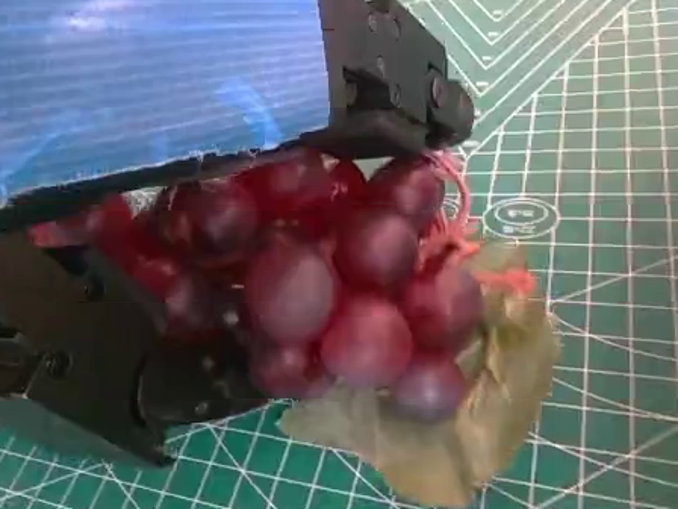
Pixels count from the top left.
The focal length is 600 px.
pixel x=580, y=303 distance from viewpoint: 0.15 m
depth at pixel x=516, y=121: 0.20 m
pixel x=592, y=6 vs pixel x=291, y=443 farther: pixel x=592, y=6
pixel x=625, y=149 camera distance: 0.18 m
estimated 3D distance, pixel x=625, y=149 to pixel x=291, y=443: 0.13 m
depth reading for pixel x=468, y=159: 0.19 m
